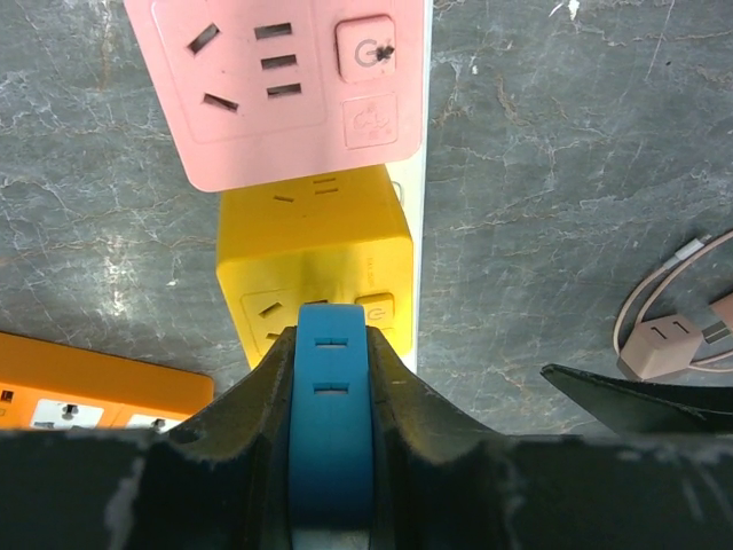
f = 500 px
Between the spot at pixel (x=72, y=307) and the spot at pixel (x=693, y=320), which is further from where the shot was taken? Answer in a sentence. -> Of the spot at pixel (x=693, y=320) and the spot at pixel (x=72, y=307), the one farther from the camera is the spot at pixel (x=693, y=320).
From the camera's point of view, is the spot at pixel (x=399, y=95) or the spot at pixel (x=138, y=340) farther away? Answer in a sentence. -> Looking at the spot at pixel (x=138, y=340) and the spot at pixel (x=399, y=95), the one further back is the spot at pixel (x=138, y=340).
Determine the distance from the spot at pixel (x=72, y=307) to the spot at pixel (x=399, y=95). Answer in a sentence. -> Taking depth into account, the spot at pixel (x=72, y=307) and the spot at pixel (x=399, y=95) are 22.6 cm apart.
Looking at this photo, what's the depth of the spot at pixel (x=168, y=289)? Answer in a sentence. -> The spot at pixel (x=168, y=289) is at a depth of 26.0 cm.
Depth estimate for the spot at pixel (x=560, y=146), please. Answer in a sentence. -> The camera sees the spot at pixel (x=560, y=146) at a depth of 24.4 cm.
